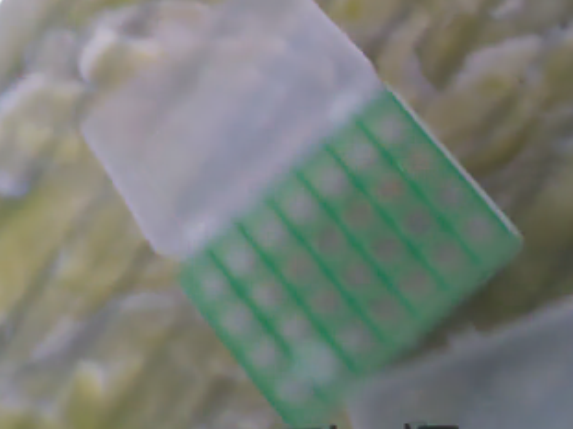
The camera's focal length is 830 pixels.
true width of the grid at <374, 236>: 12.2cm
